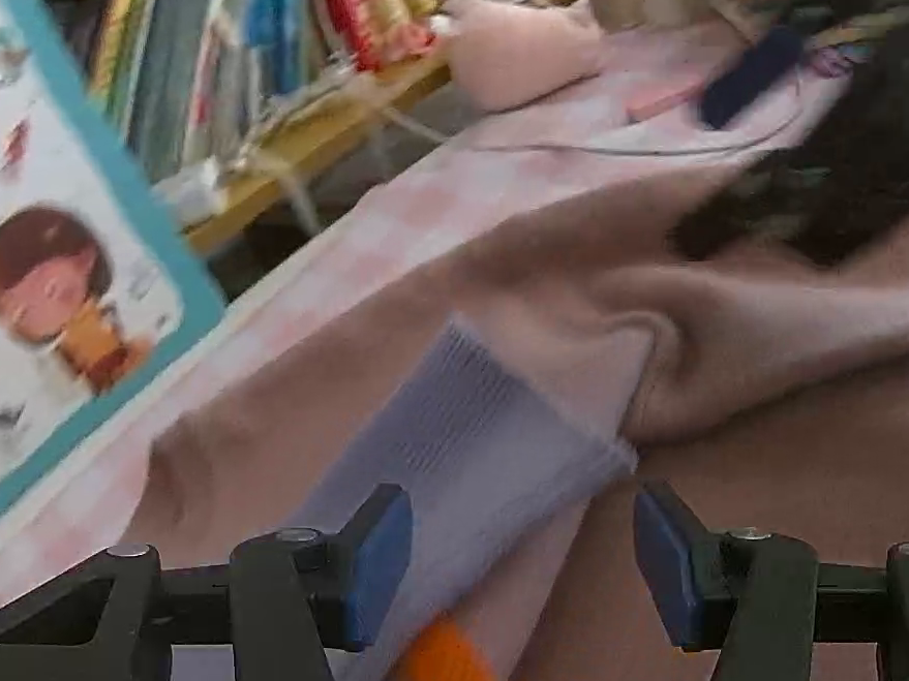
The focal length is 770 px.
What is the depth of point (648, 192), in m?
0.29
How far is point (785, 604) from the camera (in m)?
0.08
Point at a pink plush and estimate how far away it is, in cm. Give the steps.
Location: (508, 55)
Edges: (445, 51), (599, 67)
Span in the image = √((599 − 445)² + (67 − 51)²) = 155 px
True span ≈ 10.7 cm
Distance = focal length × true span ÷ span in the image = 770 × 10.7 ÷ 155 = 53.2 cm
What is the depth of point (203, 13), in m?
0.46
